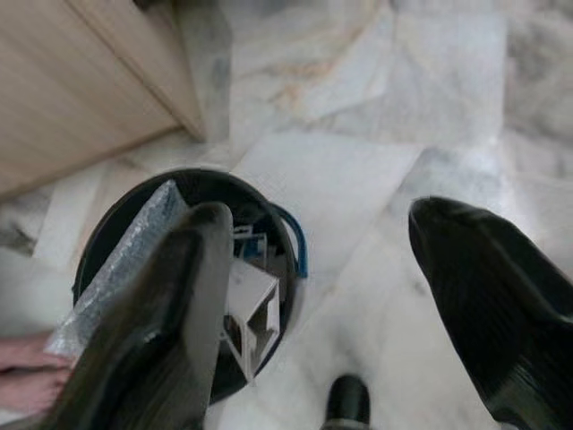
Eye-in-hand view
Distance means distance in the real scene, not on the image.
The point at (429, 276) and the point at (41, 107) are 26.1in apart.
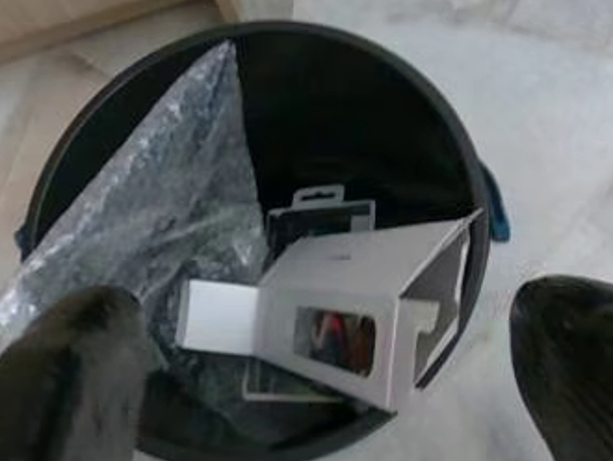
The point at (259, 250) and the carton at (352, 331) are 8.3in apart.
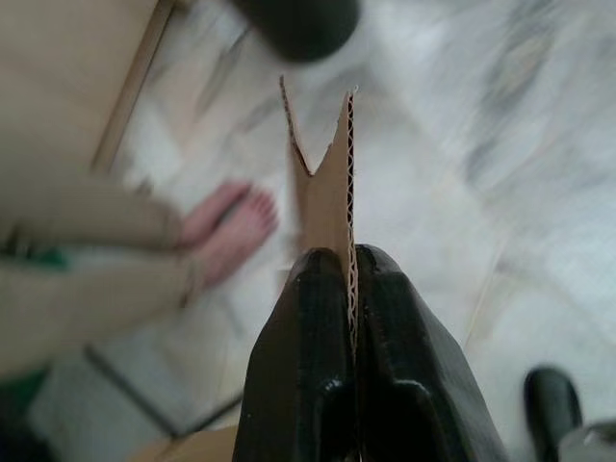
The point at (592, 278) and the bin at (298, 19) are 27.1in apart.
